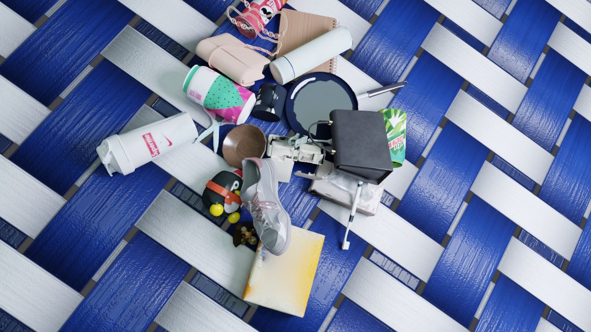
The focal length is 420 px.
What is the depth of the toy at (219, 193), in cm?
99.4
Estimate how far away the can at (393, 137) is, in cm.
111.6
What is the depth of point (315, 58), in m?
1.078
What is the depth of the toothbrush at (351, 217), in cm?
105.0
